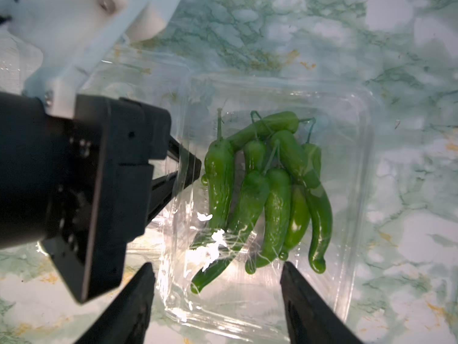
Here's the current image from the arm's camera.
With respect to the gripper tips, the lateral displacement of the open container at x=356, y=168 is 14 cm right.
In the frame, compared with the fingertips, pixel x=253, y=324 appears lower.
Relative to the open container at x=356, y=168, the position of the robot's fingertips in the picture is lower.
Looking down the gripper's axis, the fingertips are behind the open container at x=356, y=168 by 11 cm.
